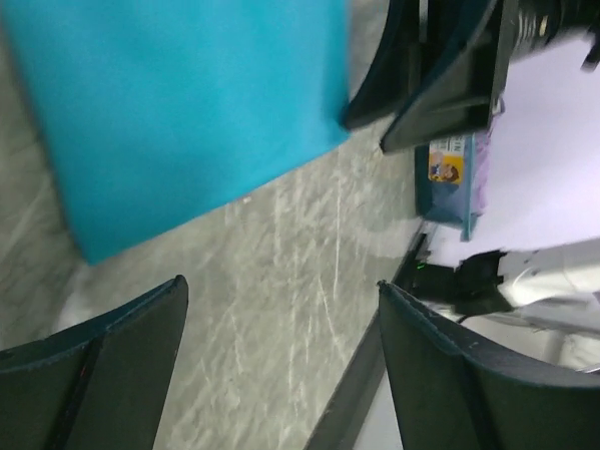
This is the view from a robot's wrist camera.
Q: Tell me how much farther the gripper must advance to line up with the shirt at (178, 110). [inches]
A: 3.3
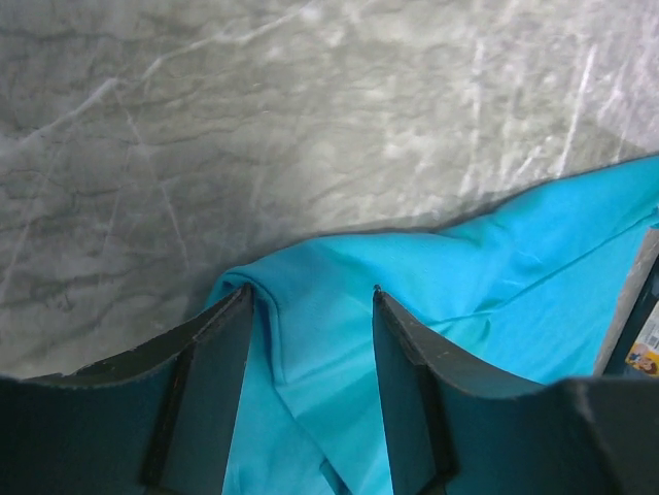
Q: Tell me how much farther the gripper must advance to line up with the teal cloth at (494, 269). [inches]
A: 3.1
